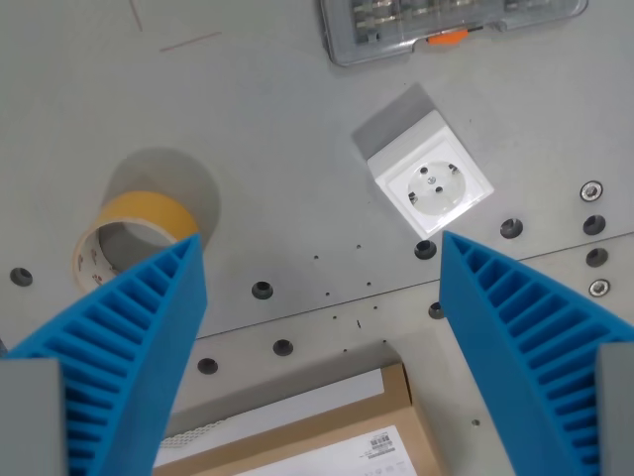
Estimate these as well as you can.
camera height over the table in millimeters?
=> Around 441 mm
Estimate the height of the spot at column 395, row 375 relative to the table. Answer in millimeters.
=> Around 21 mm
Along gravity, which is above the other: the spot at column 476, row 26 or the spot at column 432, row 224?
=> The spot at column 432, row 224
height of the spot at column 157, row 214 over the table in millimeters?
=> Around 34 mm
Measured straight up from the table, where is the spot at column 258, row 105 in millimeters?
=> Around 0 mm
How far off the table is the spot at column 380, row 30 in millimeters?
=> Around 16 mm
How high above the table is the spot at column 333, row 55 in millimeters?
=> Around 19 mm
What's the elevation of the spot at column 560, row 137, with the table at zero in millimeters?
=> Around 0 mm
